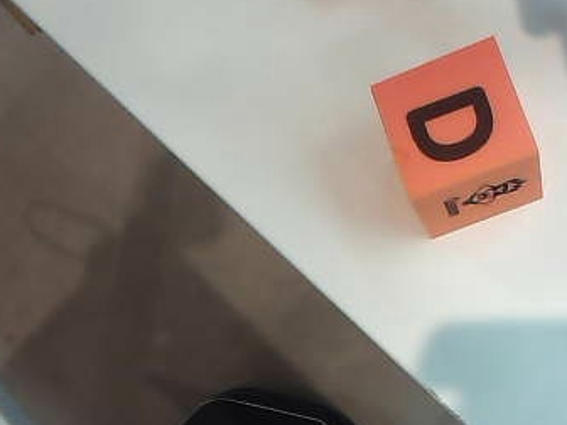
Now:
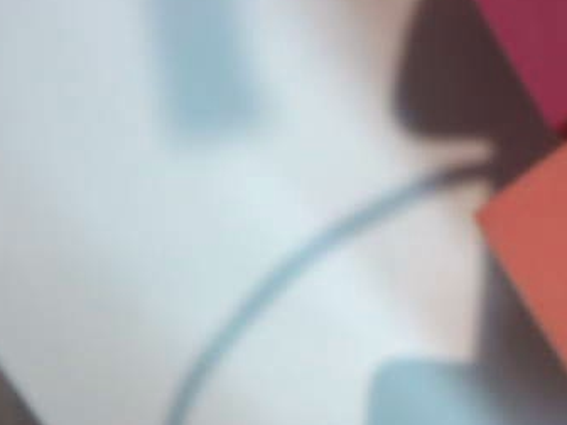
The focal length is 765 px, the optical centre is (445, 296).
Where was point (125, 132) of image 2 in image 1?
[212, 17]
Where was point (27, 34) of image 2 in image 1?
out of view
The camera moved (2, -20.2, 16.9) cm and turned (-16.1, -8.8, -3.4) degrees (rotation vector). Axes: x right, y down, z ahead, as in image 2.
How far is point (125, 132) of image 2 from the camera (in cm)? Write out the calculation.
Same point in image 1: (212, 17)
Lens distortion: small
Corrected for the turn = (212, 17) rotated by (16.1, 8.8, 3.4) degrees = (335, -259)
Disparity in y = -259 - 132 = -391 px
Pixels from centre = -259 - 296 = -555 px
Depth = (focal length * move down - pixels from centre * move ahead) / disparity = (765 * (-20.2) - (-555) * 16.9) / (-391) = (-15453 - (-9379.5)) / (-391) = -6073.5 / (-391) = 15.5 cm
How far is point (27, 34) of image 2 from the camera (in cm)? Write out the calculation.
Same point in image 1: out of view, so can't triangulate
Depth by eye ~ 16.5 cm
